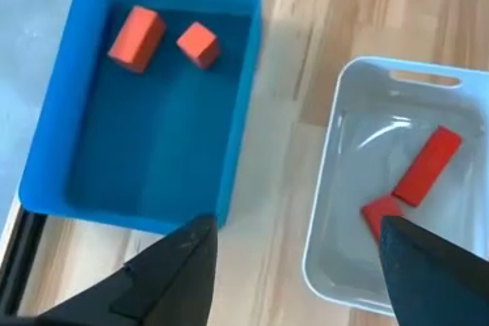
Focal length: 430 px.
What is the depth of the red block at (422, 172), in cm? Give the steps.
True span ≈ 7.7 cm
Opposite edges: (403, 201), (452, 131)
Span in pixels = √((452 - 403)² + (201 - 131)²) = 85 px
Depth = focal length × true span / span in pixels = 430 × 7.7 / 85 = 39.0 cm
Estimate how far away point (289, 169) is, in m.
0.413
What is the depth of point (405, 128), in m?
0.402
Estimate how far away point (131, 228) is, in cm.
39.4
